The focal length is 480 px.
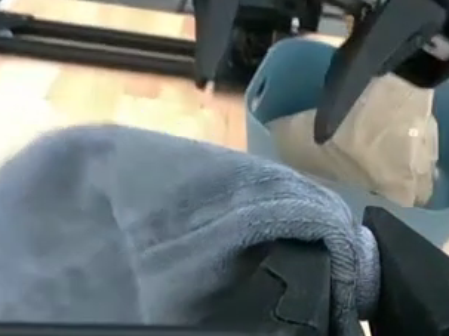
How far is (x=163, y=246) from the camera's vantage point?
0.353 ft

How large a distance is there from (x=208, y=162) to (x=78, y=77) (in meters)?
0.620

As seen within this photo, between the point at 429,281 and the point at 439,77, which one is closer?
the point at 429,281

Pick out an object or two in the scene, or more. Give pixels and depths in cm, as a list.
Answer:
- grey hat (137,224): 11.2 cm

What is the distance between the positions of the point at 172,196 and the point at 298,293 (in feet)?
0.157

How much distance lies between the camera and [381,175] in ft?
1.487

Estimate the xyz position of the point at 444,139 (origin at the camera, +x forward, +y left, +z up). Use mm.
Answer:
(554, -267, 34)

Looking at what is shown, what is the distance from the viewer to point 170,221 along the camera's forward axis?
0.350 feet

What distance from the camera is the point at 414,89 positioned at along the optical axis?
445 mm

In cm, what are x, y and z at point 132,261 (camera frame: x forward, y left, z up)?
(11.5, 2.1, -2.1)

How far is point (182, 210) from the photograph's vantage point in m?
0.105

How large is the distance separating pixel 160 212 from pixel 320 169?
0.403 meters

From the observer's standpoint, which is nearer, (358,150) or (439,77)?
(439,77)

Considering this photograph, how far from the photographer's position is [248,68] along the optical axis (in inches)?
26.85

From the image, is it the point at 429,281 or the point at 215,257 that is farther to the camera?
the point at 215,257

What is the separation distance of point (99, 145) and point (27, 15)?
707 millimetres

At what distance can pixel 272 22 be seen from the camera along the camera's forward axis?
0.623 meters

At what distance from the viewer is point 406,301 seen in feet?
0.212
